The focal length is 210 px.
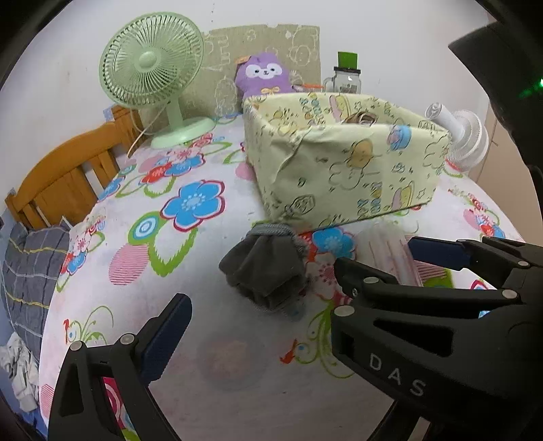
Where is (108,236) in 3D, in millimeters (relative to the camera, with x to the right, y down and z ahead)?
(-215, -1, 209)

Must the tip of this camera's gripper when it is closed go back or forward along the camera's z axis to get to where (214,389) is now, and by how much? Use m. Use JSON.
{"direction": "back", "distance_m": 0.027}

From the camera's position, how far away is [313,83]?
500 mm

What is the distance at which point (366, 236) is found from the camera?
180 mm

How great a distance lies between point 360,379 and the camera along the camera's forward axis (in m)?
0.10

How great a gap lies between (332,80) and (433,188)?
1.388 feet

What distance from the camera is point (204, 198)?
0.24 meters

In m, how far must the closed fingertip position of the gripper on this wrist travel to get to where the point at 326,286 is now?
0.04

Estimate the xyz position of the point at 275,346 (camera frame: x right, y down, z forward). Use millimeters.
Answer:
(1, 71, 123)

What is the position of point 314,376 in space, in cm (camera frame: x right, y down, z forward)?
(2.5, 8.7, 10.7)

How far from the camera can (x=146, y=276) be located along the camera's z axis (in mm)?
166

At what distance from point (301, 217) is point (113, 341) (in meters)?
0.19

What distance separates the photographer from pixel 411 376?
0.117ft

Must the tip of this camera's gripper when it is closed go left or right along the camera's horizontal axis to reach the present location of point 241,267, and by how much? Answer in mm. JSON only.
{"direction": "left", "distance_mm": 20}

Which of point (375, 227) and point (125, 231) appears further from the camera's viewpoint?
point (125, 231)

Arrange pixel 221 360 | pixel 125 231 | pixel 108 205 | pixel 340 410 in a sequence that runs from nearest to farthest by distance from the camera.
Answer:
pixel 340 410
pixel 221 360
pixel 125 231
pixel 108 205

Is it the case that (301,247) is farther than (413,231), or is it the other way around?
(413,231)

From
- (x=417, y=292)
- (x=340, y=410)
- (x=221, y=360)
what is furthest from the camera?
(x=221, y=360)

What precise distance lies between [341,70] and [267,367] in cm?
58.6

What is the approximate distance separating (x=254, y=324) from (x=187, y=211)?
0.15 m

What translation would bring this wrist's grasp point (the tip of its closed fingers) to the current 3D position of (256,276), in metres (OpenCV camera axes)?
(-0.010, -0.011, -0.006)

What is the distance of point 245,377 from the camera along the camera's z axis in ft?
0.36

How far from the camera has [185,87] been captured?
31.3cm

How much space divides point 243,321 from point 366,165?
144 mm

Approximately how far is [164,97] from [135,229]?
0.29 meters

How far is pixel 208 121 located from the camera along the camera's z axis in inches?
17.55

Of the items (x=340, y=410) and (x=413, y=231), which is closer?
(x=340, y=410)
